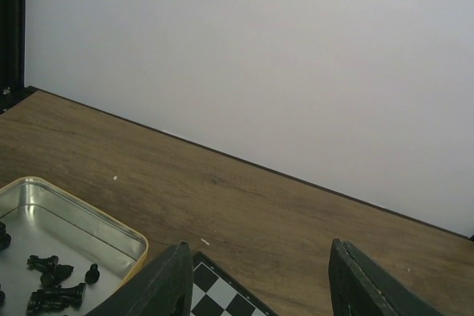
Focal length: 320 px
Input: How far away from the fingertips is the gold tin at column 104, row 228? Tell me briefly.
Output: 15 inches in a straight line.
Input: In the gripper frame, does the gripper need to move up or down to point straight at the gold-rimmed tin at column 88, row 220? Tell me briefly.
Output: Go down.
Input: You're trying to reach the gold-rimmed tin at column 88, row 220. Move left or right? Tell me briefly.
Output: Easy: left.
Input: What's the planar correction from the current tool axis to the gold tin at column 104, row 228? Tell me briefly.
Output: The gripper should go 8 inches left and 8 inches down.
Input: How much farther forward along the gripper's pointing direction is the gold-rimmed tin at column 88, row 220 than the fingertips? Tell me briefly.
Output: About 10 inches, forward only.
